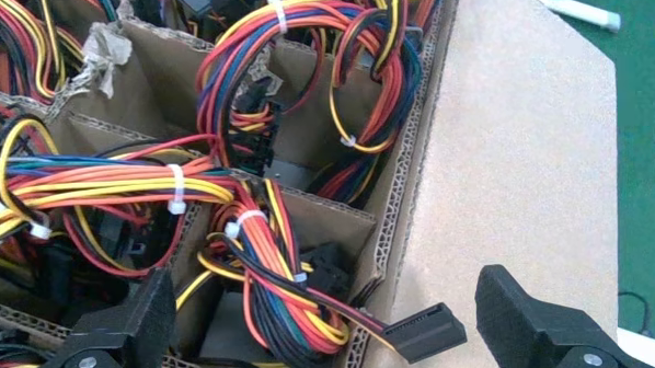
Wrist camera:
For the black connector at (424, 335), the width is 23 millimeters.
